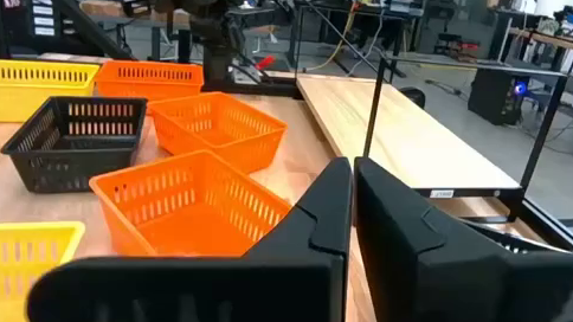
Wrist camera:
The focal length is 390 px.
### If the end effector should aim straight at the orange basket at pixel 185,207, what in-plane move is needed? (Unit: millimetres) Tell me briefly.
The move is 146 mm left and 167 mm down.

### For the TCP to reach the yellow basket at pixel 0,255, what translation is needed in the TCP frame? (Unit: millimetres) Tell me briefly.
About 225 mm left, 122 mm down and 112 mm forward.

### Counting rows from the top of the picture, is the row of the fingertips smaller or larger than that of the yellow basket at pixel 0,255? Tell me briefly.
The row number is smaller for the fingertips.

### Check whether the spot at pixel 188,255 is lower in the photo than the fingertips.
Yes.

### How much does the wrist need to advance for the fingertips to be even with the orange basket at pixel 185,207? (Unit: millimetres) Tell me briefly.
235 mm along the approach axis.

